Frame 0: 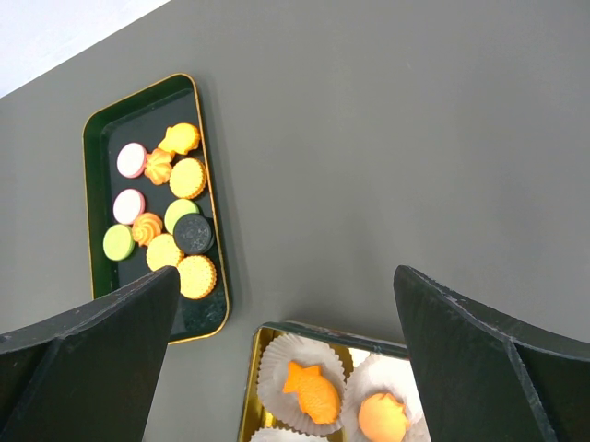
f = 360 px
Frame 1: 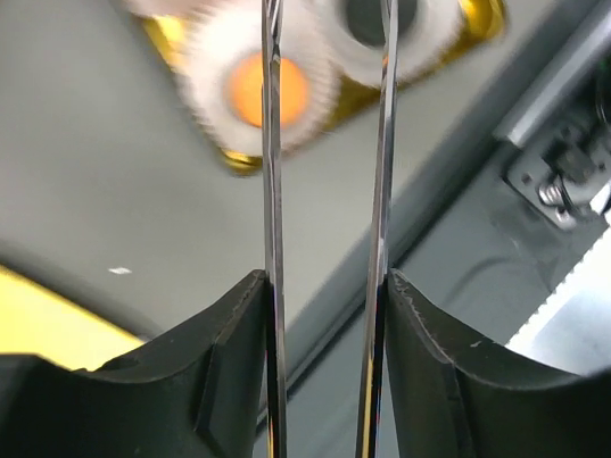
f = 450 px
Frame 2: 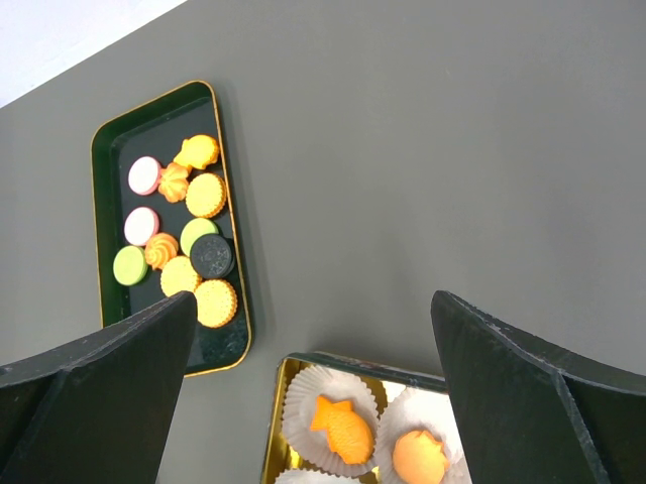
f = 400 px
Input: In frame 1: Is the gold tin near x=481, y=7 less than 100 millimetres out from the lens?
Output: No.
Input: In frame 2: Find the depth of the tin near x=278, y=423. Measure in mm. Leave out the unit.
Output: 327
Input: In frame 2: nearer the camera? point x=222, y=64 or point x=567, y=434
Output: point x=567, y=434
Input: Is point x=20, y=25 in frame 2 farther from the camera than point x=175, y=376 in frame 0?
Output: Yes.
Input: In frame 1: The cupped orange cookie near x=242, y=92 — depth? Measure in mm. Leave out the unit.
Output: 262
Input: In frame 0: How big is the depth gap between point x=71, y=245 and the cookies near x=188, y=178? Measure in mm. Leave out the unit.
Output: 71
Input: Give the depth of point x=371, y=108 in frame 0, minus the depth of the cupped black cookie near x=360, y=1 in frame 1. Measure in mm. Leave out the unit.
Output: 121
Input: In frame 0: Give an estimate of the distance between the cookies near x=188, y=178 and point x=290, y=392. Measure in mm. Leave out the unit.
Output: 254
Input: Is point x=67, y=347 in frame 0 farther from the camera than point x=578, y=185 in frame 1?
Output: No.
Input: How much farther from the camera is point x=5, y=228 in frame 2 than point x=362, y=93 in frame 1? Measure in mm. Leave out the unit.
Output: 285
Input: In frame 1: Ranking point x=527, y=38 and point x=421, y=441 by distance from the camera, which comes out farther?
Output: point x=527, y=38
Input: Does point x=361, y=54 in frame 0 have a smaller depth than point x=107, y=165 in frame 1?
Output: No.
